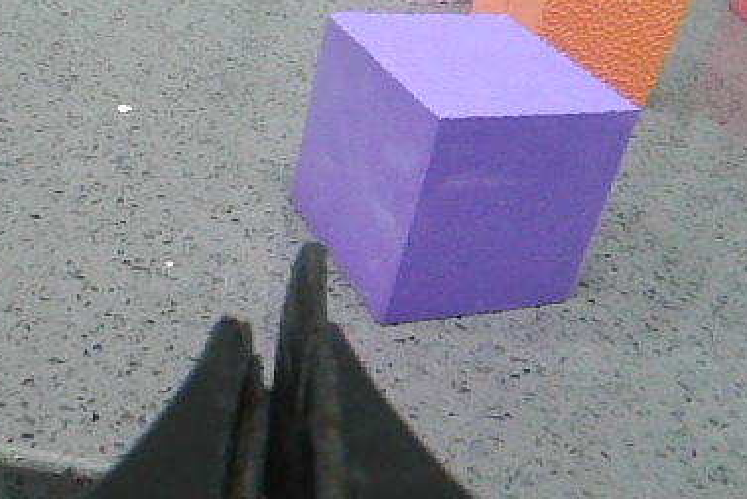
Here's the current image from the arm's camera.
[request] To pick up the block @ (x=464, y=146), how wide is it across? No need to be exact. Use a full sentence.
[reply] Measured across, the block @ (x=464, y=146) comes to 81 mm.
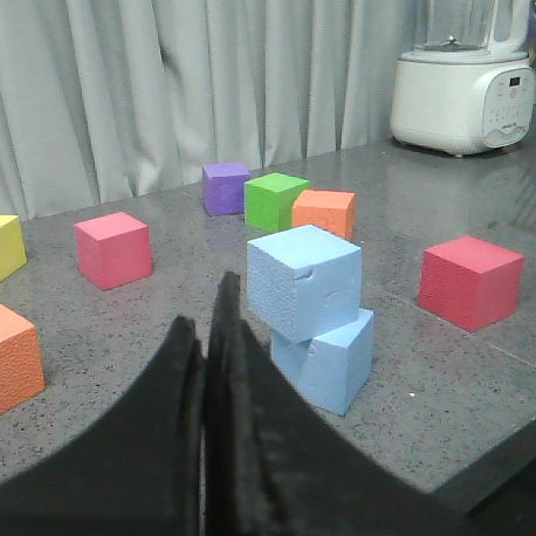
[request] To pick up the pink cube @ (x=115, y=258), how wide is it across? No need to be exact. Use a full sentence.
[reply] Measured across, the pink cube @ (x=115, y=258) comes to 85 mm.
